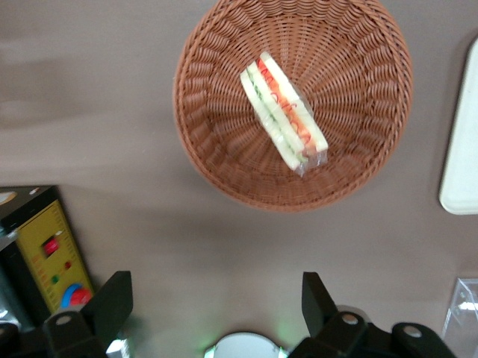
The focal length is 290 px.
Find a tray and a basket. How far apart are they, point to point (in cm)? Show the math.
Tray: at (460, 148), depth ≈ 41.6 cm
Basket: at (224, 148), depth ≈ 43.5 cm
Offset in the image plane ≈ 34.2 cm
Depth offset = 43.5 - 41.6 = 1.9 cm
Total distance = sqrt(offset in the image plane^2 + depth offset^2) = sqrt(34.2^2 + 1.9^2) = 34.3 cm
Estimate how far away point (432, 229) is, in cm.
47.9
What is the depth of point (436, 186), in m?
0.446
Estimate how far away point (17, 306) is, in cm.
43.3
